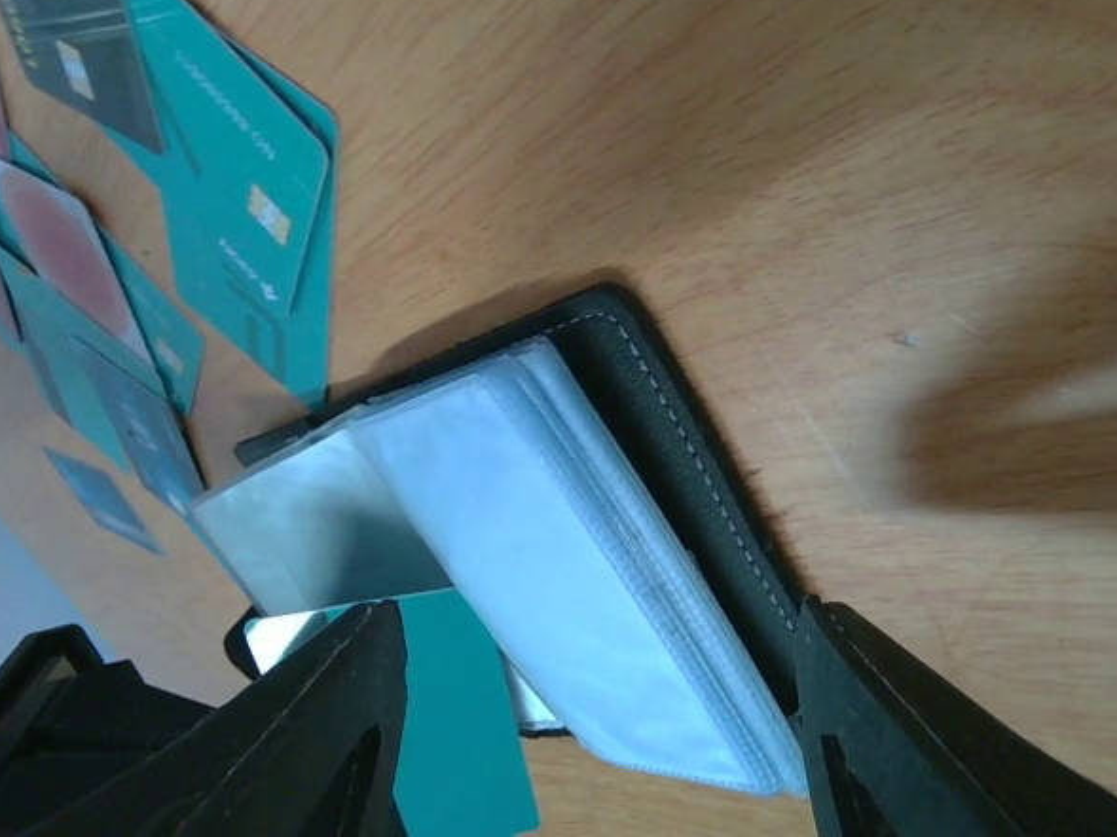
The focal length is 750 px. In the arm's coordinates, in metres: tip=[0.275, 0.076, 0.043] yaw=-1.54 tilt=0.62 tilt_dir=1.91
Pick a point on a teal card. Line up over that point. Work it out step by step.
Teal card: pixel (450, 743)
Where the gripper would land: (709, 502)
Error right in the picture ≈ -0.049 m
Error up in the picture ≈ -0.090 m
Picture right, in the arm's axes = (cos(yaw), sin(yaw)) = (cos(-1.54), sin(-1.54)) = (0.031, -1.000)
Picture up, in the arm's axes = (-sin(yaw), cos(yaw)) = (1.000, 0.031)
Move = error right * picture right + error up * picture up = -0.049 * (0.031, -1.000) + (-0.090) * (1.000, 0.031) = (-0.092, 0.046) m
New position = tip + move = (0.275, 0.076) + (-0.092, 0.046) = (0.183, 0.122) m
Length of the move = sqrt((-0.092)^2 + 0.046^2) = 0.103 m
Lined up before the move (within 0.02 m)? 0.103 >= 0.02, so no
